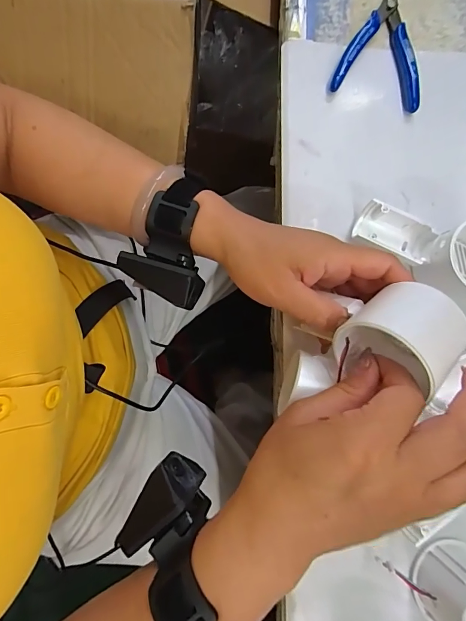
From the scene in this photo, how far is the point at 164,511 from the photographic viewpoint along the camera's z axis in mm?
242

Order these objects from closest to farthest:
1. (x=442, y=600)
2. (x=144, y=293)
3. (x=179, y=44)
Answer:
(x=442, y=600)
(x=179, y=44)
(x=144, y=293)

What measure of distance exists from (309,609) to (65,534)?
0.851ft

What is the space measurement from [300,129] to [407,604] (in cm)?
37.4

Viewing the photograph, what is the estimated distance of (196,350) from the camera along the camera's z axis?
0.922 m

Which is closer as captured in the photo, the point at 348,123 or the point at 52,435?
the point at 52,435

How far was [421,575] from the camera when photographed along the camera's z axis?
30.3 centimetres

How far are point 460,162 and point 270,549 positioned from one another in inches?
13.31

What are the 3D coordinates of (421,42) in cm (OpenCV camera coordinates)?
(17.7, -25.8, 33.9)

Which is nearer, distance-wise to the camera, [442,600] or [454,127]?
[442,600]

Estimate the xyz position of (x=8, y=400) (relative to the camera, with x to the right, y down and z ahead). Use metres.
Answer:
(-0.117, 0.043, 0.193)

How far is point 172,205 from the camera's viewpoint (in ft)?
0.870

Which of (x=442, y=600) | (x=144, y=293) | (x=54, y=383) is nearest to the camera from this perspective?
(x=54, y=383)

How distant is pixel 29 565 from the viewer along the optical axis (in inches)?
8.39

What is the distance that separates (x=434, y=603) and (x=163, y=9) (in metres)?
0.508

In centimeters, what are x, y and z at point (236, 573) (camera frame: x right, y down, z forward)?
(0.0, 13.0, 21.1)

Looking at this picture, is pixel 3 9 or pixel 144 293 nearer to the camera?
pixel 3 9

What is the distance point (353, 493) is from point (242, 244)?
0.506 ft

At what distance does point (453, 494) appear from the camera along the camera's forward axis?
0.202 meters

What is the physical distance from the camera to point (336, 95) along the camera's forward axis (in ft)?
1.073

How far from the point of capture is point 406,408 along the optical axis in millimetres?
208

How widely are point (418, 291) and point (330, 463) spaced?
0.116 meters

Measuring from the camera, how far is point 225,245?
0.259 meters
